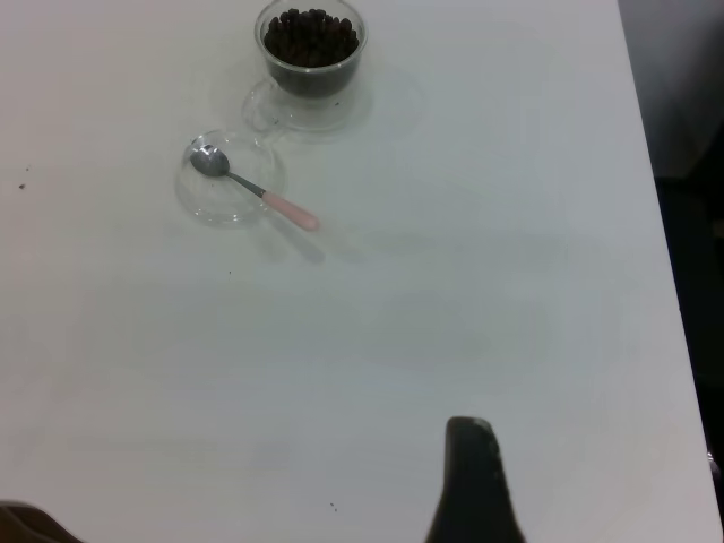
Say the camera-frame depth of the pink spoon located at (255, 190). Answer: 21.3 inches
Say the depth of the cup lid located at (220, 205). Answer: 21.1 inches
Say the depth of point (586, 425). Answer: 18.2 inches
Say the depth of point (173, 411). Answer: 18.0 inches
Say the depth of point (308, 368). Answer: 18.7 inches
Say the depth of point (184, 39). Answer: 24.3 inches
